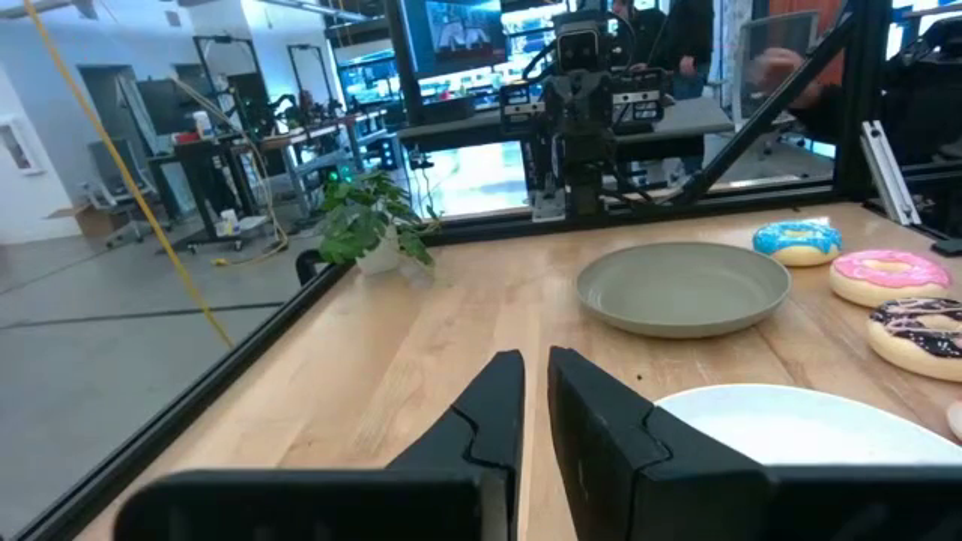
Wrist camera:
(1) Suppose a camera move to centre the tiny brown donut at (x=913, y=323) is too small. Which side of centre will the tiny brown donut at (x=913, y=323) still be on, left or right?
Solution: Right.
(2) Is it true that the tiny brown donut at (x=913, y=323) is anywhere but the right half of the image?
Solution: No.
